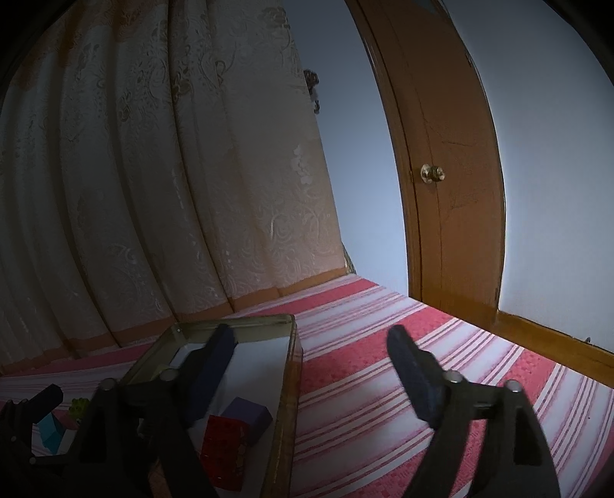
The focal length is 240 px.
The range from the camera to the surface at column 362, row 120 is 52.1 centimeters.
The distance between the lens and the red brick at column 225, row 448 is 12.8 centimeters.
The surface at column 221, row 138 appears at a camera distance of 32.4 centimeters.
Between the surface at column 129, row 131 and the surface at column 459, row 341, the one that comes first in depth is the surface at column 459, row 341.
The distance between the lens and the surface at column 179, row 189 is 32.8 centimeters.
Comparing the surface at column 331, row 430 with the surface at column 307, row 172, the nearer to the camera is the surface at column 331, row 430.
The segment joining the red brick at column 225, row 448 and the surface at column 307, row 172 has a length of 42.0 centimeters.
